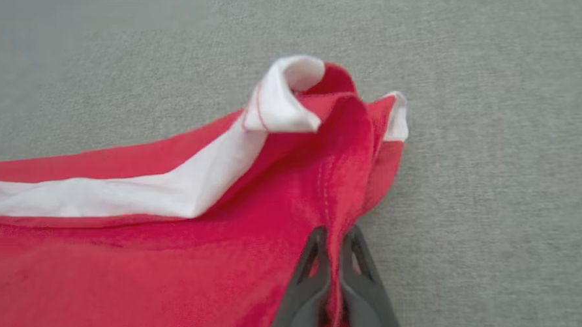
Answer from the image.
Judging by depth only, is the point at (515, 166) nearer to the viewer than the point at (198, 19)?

yes

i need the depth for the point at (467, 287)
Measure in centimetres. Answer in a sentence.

The camera sees the point at (467, 287) at a depth of 12.1cm.

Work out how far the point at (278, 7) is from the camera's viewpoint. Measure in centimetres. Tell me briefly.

From the lens, the point at (278, 7) is about 24.6cm away.

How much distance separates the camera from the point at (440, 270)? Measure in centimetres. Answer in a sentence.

The camera sees the point at (440, 270) at a depth of 12.7cm.

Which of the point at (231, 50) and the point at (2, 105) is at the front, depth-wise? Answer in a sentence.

Of the point at (231, 50) and the point at (2, 105), nearest the camera position is the point at (231, 50).

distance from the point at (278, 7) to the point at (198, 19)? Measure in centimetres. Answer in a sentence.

The point at (198, 19) lies at a distance from the point at (278, 7) of about 6.3cm.

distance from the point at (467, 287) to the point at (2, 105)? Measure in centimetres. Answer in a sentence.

The actual distance between the point at (467, 287) and the point at (2, 105) is close to 35.4cm.

